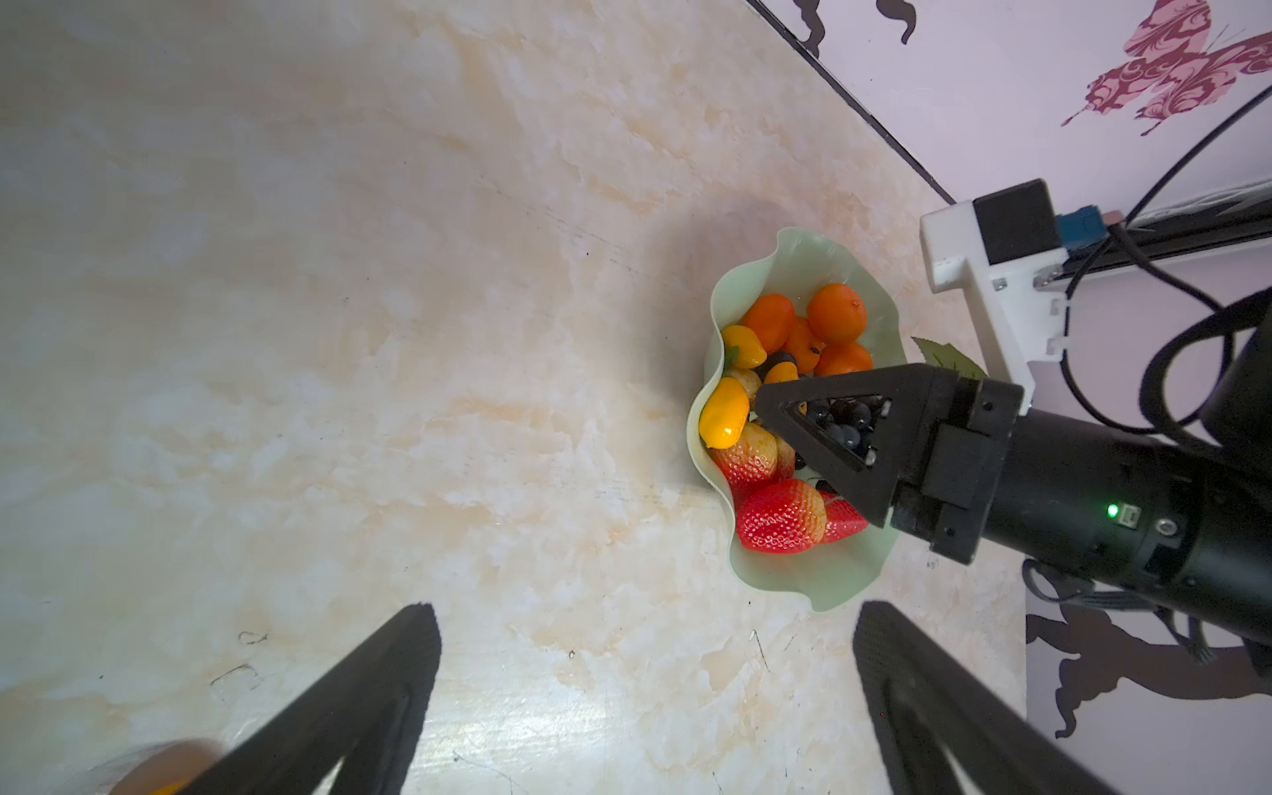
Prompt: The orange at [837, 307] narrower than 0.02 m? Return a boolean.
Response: false

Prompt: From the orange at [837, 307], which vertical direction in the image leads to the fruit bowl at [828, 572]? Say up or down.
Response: down

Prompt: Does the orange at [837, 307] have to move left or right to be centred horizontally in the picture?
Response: left

